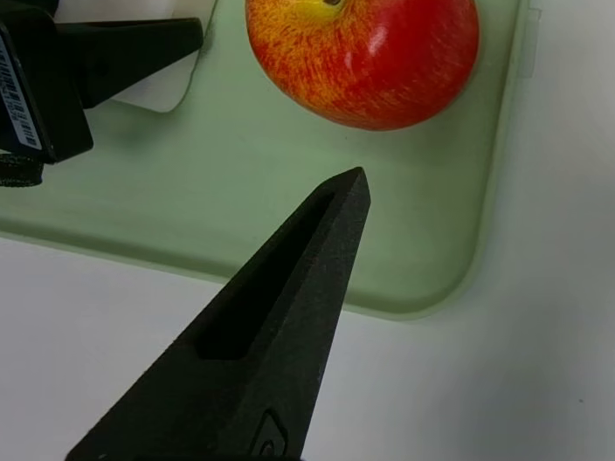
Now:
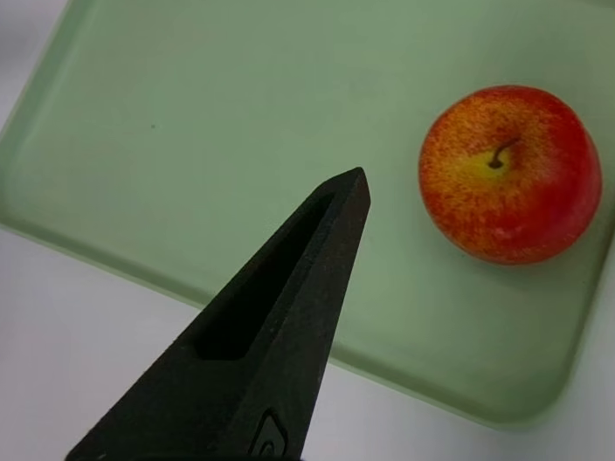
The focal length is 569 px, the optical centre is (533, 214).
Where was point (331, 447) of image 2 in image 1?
hidden
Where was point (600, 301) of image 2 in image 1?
[504, 162]
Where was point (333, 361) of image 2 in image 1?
[218, 280]
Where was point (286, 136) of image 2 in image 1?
hidden
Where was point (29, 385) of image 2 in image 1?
out of view
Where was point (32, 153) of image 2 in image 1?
out of view
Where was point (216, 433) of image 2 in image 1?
on the gripper
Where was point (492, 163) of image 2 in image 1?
out of view
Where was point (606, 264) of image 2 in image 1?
[504, 118]
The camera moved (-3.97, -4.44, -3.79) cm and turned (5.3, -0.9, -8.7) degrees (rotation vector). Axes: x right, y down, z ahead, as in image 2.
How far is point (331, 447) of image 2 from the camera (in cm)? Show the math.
Same point in image 1: hidden, so can't triangulate
Estimated depth ~ 28.7 cm
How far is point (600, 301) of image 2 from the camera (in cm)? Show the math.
Same point in image 1: (504, 162)
Lens distortion: small
Without the rotation = (504, 162) rotated by (-5.3, 0.9, 8.7) degrees = (517, 212)
Disparity in y = 212 - 301 = -89 px
Pixels from centre = 212 - 214 = -2 px
Depth = (focal length * move down - pixels from centre * move ahead) / disparity = (569 * (-4.44) - (-2) * (-3.79)) / (-89) = (-2526.36 - 7.58) / (-89) = -2533.94 / (-89) = 28.5 cm
